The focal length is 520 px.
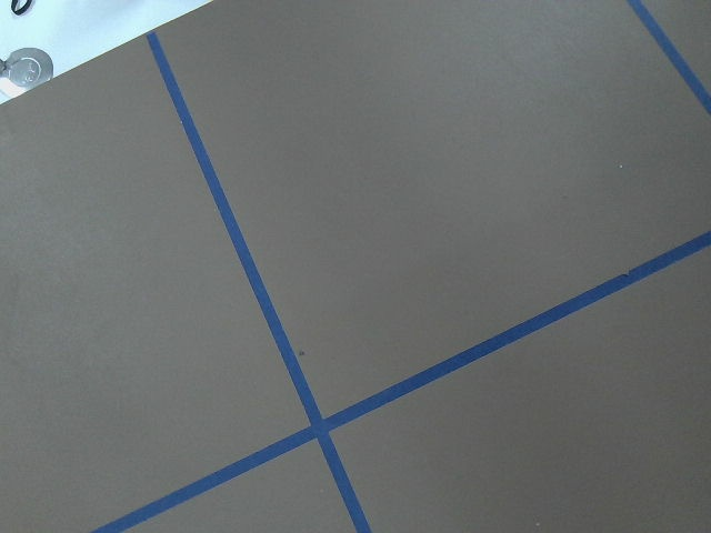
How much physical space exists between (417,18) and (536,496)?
0.416 m

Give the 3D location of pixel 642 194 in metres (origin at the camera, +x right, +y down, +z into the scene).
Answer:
(0.234, -0.060, 0.420)

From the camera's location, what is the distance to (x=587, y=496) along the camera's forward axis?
0.379 metres

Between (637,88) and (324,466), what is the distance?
1.336 ft

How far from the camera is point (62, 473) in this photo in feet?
1.374

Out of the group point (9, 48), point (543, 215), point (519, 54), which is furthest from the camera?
point (9, 48)

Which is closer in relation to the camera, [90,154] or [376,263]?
[376,263]

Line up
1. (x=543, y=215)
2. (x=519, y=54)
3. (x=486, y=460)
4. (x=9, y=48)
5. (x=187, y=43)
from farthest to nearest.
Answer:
(x=9, y=48), (x=187, y=43), (x=519, y=54), (x=543, y=215), (x=486, y=460)

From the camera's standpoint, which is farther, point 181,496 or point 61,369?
point 61,369

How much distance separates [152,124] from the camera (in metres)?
0.476

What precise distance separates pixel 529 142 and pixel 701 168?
13.9cm

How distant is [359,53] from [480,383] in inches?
12.12

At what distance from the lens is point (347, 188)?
44.5cm

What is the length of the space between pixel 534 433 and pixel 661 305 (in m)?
0.141

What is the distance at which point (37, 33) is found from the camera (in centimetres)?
62.6

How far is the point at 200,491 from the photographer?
0.405m

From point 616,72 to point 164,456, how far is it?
0.495m

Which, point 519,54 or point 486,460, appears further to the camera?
point 519,54

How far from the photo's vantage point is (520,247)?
0.421 m

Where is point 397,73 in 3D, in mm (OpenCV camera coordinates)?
(37, -175, 462)

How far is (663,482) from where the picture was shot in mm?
376

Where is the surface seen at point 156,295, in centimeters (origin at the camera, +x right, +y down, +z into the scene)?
(-17.1, 2.3, 44.2)

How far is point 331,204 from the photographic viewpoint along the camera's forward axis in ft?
1.455
